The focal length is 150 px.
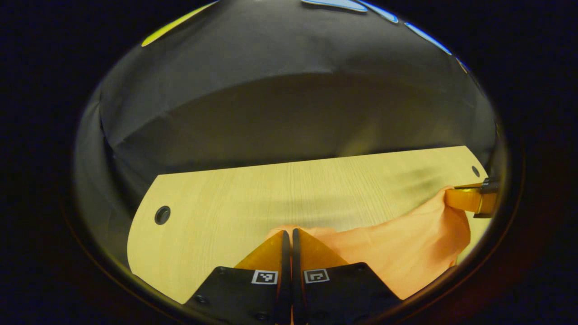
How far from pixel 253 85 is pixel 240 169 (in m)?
0.187

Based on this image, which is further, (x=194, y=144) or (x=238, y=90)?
(x=194, y=144)

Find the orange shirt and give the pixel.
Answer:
(406, 248)

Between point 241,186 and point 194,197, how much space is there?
107 millimetres

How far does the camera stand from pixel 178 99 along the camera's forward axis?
186 mm

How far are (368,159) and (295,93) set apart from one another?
0.209m

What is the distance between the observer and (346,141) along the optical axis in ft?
0.854

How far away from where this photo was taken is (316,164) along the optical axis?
0.916ft

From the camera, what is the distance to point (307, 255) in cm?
8.7

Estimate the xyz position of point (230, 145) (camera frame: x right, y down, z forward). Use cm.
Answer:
(-11.3, -4.6, 26.5)

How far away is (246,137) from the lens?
25.5cm

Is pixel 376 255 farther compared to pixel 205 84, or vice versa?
pixel 205 84

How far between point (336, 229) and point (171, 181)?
15.25 inches

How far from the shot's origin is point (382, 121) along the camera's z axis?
0.225m

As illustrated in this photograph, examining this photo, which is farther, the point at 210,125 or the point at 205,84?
the point at 210,125

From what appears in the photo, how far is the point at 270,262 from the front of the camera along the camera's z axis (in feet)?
0.256

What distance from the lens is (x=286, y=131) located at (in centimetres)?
24.7

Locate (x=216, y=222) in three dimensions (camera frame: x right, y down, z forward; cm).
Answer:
(-11.4, 10.2, 19.3)
